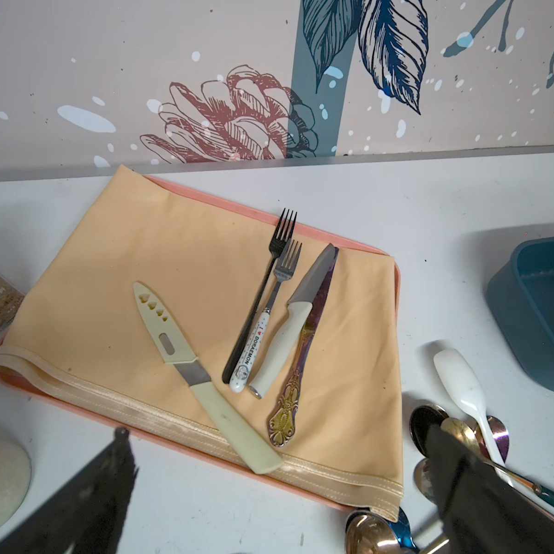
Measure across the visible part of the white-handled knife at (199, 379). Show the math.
Actual size ≈ 21.6 cm
Opposite edges: (134, 294), (270, 471)
Apparent size = sqrt((270 - 134)^2 + (471 - 294)^2) = 223 px
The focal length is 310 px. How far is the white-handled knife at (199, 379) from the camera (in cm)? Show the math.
Distance from the camera = focal length * actual size / apparent size = 310 * 21.6 / 223 = 30.0 cm
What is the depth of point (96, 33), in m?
0.351
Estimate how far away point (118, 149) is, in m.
0.455
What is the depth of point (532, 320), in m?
0.330
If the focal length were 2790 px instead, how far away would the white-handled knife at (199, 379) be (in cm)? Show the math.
Distance from the camera = focal length * actual size / apparent size = 2790 * 21.6 / 223 = 270.2 cm
